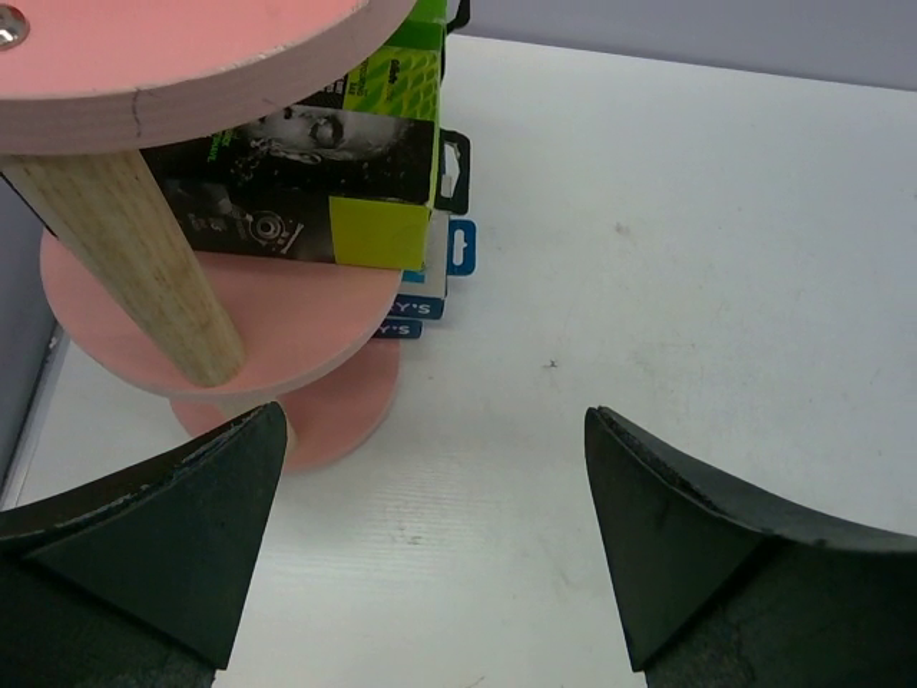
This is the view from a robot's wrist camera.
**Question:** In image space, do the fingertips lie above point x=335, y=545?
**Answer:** Yes.

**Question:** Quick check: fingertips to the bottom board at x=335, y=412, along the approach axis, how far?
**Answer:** 15.2 cm.

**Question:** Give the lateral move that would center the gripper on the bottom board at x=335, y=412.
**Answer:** 8.8 cm left.

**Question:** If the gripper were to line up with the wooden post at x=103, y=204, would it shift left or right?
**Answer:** Left.

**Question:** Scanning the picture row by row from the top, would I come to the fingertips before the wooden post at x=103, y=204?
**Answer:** No.

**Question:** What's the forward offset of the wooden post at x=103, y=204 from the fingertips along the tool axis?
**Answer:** 3.3 cm.

